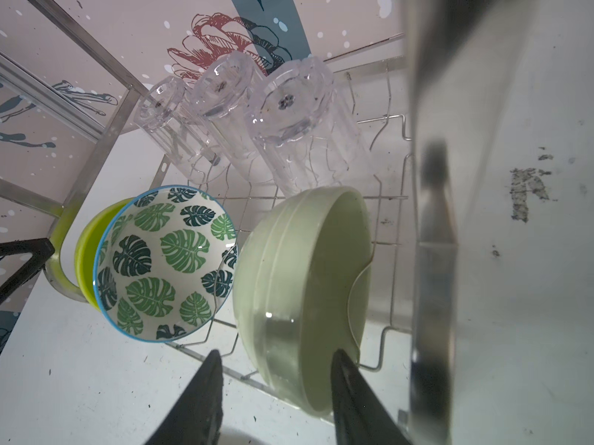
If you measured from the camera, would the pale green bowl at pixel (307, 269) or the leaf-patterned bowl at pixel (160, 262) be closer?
Looks like the pale green bowl.
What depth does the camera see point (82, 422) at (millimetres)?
Maybe 312 mm.
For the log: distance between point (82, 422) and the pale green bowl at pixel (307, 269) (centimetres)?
The distance is about 42.5 cm.
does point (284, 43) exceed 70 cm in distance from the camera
no
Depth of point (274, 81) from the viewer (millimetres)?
Somewhere near 177 mm.
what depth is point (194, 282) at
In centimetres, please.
Estimated at 25.1 cm.
